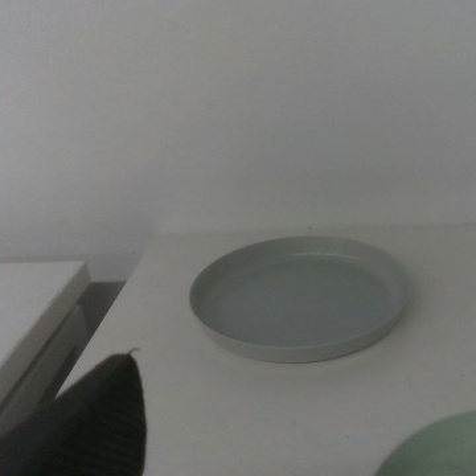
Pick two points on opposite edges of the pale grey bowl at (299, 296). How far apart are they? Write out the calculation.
True span ≈ 18.4 cm
Edge pixels: (189, 300), (409, 300)
Span in the image = 409 - 189 = 220 px
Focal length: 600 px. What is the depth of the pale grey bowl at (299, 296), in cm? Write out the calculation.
Distance from the camera = focal length * true span / span in the image = 600 * 18.4 / 220 = 50.2 cm
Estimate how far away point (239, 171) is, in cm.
63.0
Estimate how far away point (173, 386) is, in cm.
42.6
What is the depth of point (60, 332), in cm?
55.6
